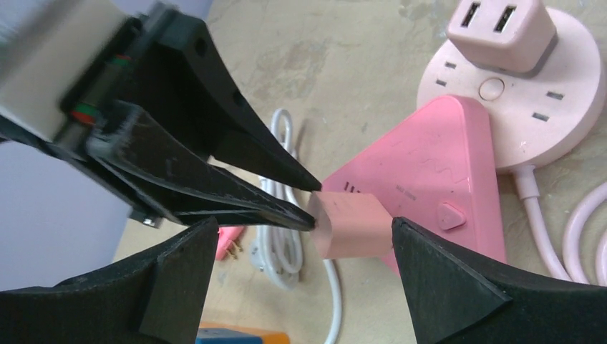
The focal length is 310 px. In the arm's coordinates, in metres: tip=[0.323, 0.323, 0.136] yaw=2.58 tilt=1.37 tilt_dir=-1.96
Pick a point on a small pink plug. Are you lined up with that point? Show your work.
Small pink plug: pixel (351, 234)
Where the gripper would land if it went straight down: (345, 246)
Offset right in the picture ≈ 0.003 m
Offset up in the picture ≈ 0.006 m
Picture right, in the arm's axes = (cos(yaw), sin(yaw)) = (cos(2.58), sin(2.58)) = (-0.846, 0.533)
Picture up, in the arm's axes = (-sin(yaw), cos(yaw)) = (-0.533, -0.846)
Move = offset right × picture right + offset up × picture up = 0.003 × (-0.846, 0.533) + 0.006 × (-0.533, -0.846) = (-0.006, -0.003) m
Goal = tip + move = (0.323, 0.323) + (-0.006, -0.003) = (0.317, 0.320) m
Length of the move = √((-0.006)² + (-0.003)²) = 0.007 m
Lined up (within 0.02 m)? 0.007 < 0.02, so yes
